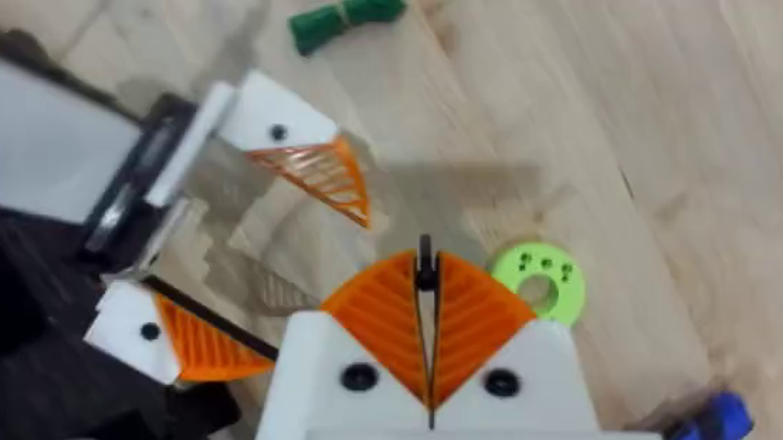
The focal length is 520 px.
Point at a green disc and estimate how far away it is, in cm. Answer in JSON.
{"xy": [532, 261], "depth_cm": 45.5}
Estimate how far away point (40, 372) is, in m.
1.385
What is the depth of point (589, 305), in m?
0.486
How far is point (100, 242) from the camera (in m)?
0.257
